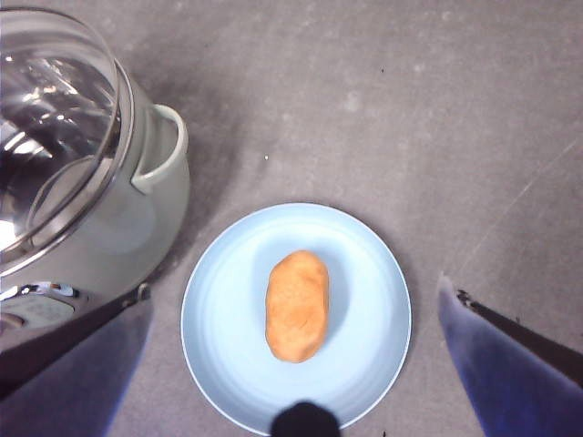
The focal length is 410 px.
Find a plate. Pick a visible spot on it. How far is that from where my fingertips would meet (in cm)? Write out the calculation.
Where the fingertips would meet: at (298, 296), depth ~ 13.4 cm
Plate: at (352, 370), depth ~ 35.2 cm
Ahead = object depth - fingertip depth = 35.2 - 13.4 = 21.8 cm
Right of the fingertips ~ 4.6 cm
Down from the fingertips ~ 10.6 cm
Straight-line distance = sqrt(ahead**2 + right**2 + down**2) = sqrt(21.8**2 + 4.6**2 + 10.6**2) = 24.7 cm
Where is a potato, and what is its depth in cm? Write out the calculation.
Location: (296, 299)
Edge pixels: (297, 251), (297, 361)
Span in pixels = 361 - 251 = 110 px
True span ~ 8.8 cm
Depth = focal length * true span / span in pixels = 410 * 8.8 / 110 = 32.8 cm
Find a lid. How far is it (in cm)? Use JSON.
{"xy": [59, 118], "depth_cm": 42.1}
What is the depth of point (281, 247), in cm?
40.2
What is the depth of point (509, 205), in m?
0.394
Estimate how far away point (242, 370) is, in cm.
36.1
